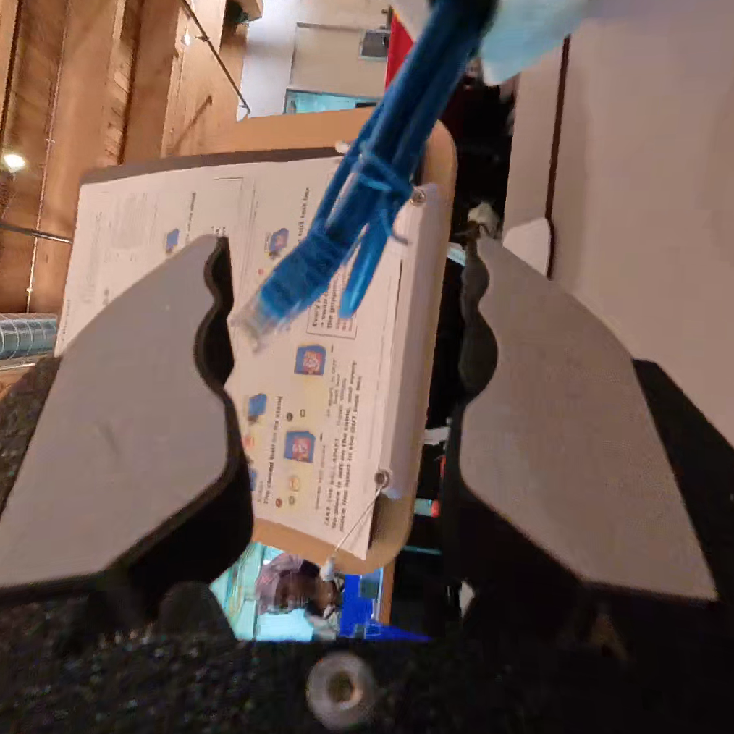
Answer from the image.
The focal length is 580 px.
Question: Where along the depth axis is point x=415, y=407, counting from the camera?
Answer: 40.3 centimeters

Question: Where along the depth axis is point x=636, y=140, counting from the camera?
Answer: 29.3 centimeters

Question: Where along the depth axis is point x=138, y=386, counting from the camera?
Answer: 8.5 centimeters

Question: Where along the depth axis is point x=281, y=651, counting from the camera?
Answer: 5.5 centimeters

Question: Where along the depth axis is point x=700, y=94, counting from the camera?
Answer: 23.4 centimeters

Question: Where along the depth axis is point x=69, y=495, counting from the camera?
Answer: 7.1 centimeters

